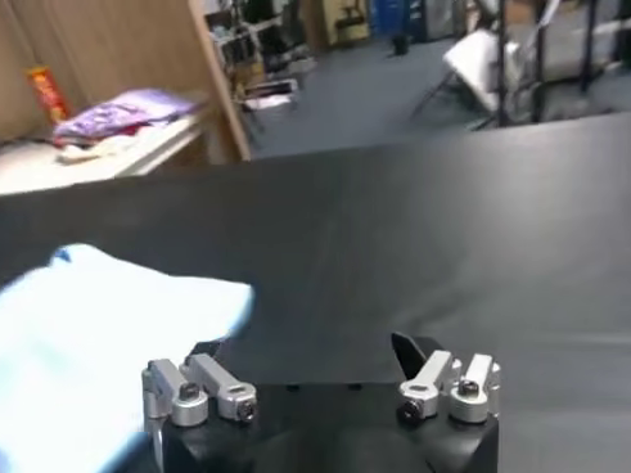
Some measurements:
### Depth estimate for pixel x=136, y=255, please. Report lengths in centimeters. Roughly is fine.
47 centimeters

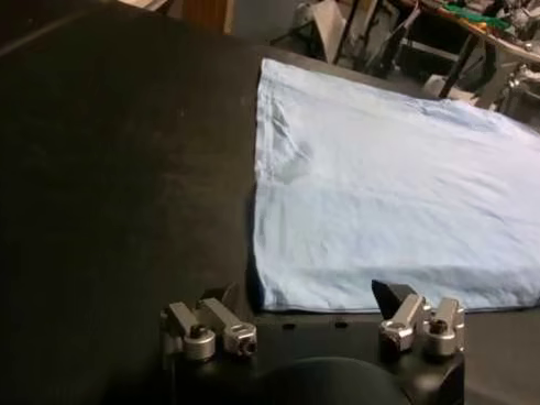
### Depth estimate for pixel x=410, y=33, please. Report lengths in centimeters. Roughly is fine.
366 centimeters

